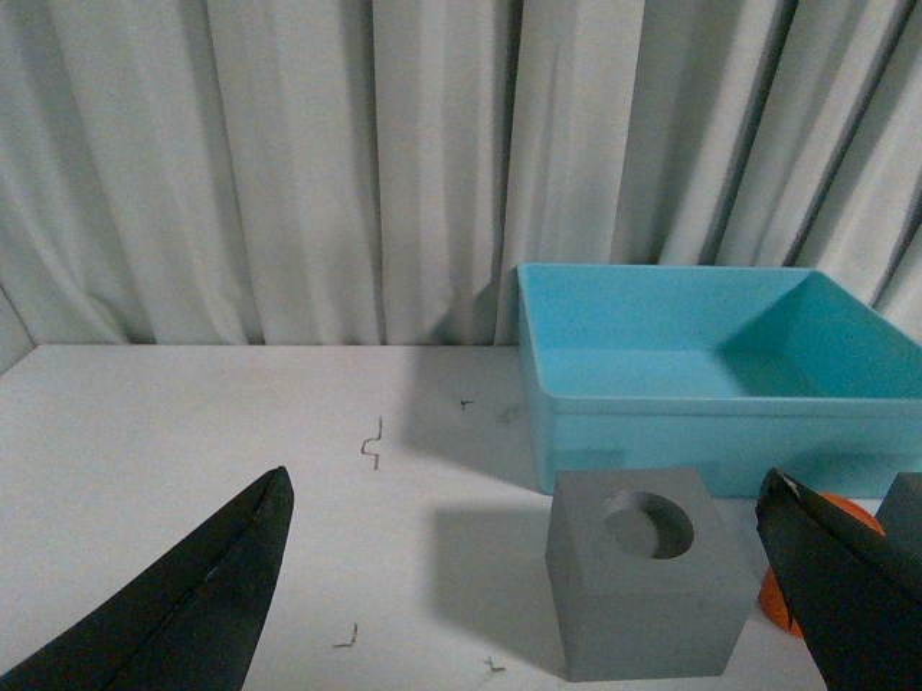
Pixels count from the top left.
[INFO] the rectangular-recess gray cube at pixel (908, 507) distance along gripper axis (inches): 7
[INFO] Fingers up or down in cam image for the rectangular-recess gray cube at pixel (908, 507): down
[INFO] the rectangular-recess gray cube at pixel (908, 507) offset from gripper (L/R) (inches; use signs: + is right): 11
